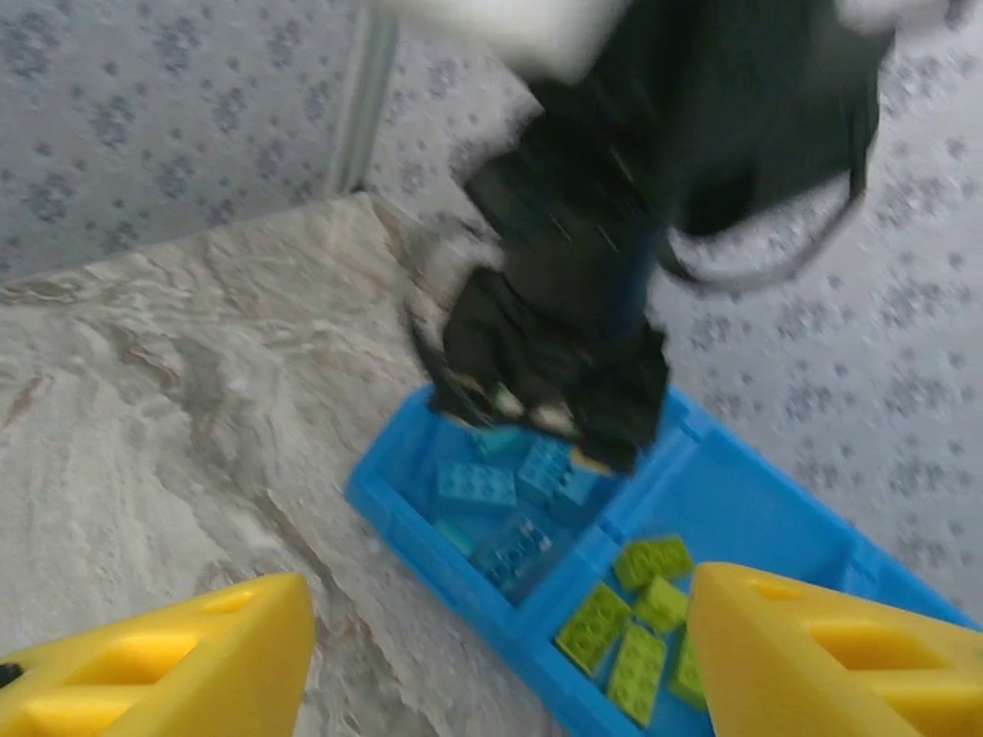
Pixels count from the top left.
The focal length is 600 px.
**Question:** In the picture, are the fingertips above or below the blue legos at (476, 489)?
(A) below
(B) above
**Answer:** A

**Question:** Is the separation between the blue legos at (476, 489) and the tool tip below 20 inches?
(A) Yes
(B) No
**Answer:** A

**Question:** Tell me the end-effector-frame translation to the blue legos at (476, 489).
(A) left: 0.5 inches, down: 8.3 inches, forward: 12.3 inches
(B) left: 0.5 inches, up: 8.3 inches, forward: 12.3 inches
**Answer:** A

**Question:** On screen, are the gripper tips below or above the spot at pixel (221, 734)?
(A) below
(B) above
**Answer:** B

